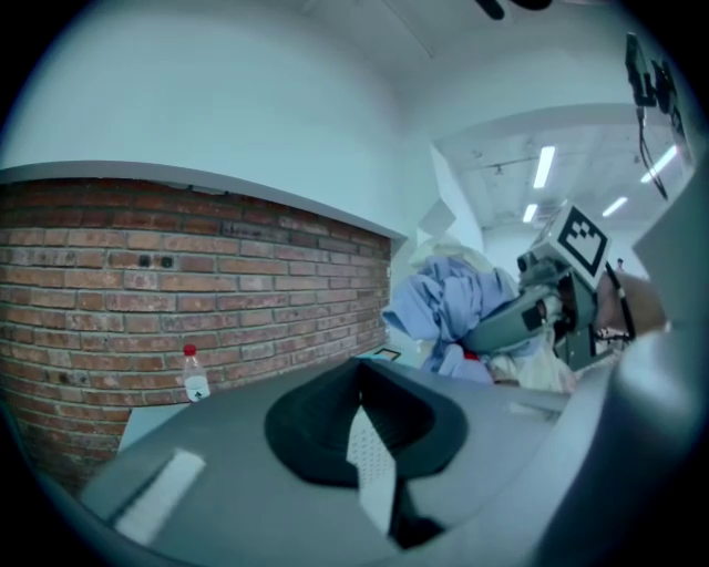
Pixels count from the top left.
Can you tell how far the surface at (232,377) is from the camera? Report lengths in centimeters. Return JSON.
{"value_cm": 43.3}
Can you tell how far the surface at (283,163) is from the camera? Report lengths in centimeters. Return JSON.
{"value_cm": 44.7}
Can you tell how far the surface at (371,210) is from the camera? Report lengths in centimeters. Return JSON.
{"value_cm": 75.1}
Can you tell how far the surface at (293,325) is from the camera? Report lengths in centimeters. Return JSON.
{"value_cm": 61.0}
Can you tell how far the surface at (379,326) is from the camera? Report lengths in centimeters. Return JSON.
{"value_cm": 99.1}
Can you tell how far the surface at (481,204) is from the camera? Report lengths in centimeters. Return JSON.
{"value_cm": 339.0}
